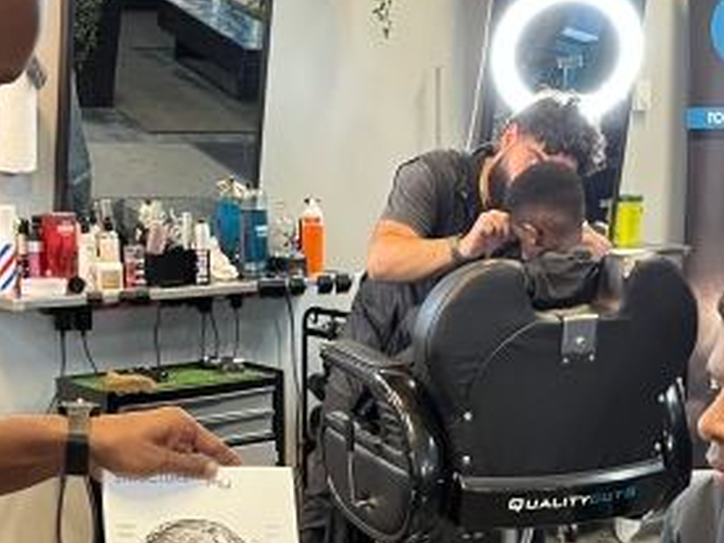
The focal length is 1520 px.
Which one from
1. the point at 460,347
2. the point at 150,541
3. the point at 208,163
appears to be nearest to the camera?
the point at 150,541

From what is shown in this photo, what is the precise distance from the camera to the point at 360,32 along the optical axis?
17.1 ft

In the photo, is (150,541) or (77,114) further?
(77,114)

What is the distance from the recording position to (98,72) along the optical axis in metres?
4.49

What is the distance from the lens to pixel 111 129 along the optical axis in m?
4.56

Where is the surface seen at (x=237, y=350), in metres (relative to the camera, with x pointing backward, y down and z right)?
(-5.01, 0.26, -0.41)

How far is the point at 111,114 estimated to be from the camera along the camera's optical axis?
4.55 metres

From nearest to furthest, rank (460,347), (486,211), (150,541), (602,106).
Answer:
(150,541) → (460,347) → (486,211) → (602,106)

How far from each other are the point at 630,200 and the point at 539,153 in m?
2.20

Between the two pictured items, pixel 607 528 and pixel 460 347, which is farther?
pixel 607 528

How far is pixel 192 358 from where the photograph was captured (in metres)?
4.90

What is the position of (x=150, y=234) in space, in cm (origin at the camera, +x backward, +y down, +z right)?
(-456, -11, -64)

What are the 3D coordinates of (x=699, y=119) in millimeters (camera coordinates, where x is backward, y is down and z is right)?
(-5990, -597, 1323)

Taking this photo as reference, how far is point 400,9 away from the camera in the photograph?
17.4 ft

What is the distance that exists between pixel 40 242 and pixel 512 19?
191cm

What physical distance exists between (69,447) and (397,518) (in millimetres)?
1596

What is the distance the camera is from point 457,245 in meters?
3.73

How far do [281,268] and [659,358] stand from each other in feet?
6.23

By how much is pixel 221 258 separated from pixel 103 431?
3.08 metres

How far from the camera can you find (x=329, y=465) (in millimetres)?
3450

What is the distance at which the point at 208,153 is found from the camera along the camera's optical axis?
15.6ft

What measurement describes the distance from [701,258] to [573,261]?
9.85 feet

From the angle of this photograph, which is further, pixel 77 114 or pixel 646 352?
pixel 77 114
